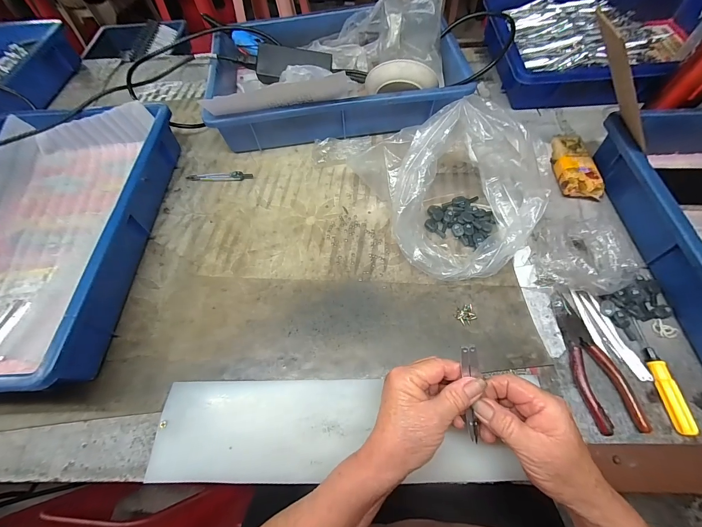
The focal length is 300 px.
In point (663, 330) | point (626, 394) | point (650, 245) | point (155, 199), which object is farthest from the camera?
point (155, 199)

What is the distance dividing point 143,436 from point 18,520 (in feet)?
1.28

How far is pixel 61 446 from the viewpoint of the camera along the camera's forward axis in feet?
1.02

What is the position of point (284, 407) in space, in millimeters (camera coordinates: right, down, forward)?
(-71, 154, 318)

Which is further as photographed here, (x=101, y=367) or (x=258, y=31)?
(x=258, y=31)

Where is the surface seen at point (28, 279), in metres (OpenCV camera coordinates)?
(-0.435, 0.022, 0.402)

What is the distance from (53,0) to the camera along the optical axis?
121.2cm

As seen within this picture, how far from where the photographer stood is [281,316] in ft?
1.25

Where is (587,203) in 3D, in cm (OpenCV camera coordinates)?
(35.5, -9.0, 44.7)

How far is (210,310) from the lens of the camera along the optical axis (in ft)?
1.27

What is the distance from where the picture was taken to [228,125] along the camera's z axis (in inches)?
18.04

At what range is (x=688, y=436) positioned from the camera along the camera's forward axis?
288mm

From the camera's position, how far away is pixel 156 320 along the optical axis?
0.38 meters

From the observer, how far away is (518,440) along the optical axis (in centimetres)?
23.2

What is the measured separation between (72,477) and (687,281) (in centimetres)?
68.0

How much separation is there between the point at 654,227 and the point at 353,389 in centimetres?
41.0

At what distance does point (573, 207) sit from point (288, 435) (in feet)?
1.61

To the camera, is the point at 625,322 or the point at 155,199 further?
the point at 155,199

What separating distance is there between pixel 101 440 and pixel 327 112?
1.674 feet

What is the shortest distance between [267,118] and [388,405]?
43.5 cm

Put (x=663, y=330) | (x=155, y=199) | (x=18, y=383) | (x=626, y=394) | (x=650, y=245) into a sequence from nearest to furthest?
(x=18, y=383) → (x=626, y=394) → (x=663, y=330) → (x=650, y=245) → (x=155, y=199)

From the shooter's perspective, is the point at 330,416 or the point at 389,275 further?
the point at 389,275

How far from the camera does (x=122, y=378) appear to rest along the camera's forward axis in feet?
1.14
